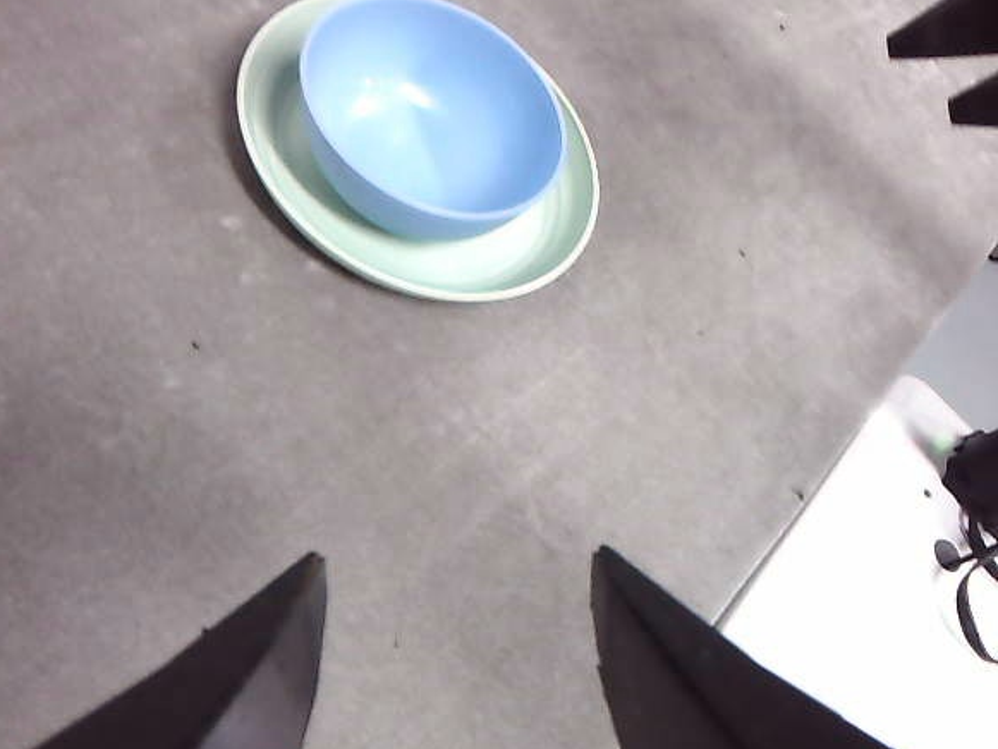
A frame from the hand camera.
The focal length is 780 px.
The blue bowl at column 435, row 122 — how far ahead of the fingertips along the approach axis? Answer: about 37.4 centimetres
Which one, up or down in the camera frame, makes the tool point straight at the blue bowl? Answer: up
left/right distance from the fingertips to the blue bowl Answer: left 1.6 centimetres
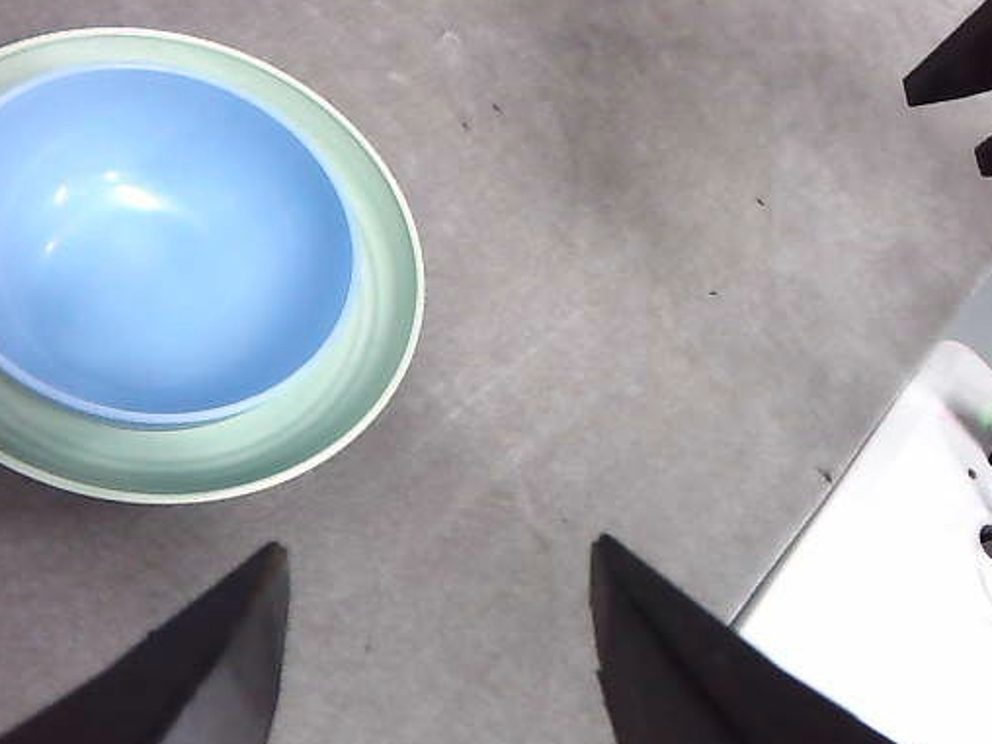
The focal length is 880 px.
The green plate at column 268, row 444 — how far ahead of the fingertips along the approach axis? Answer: about 18.4 centimetres
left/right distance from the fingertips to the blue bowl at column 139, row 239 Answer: left 11.9 centimetres
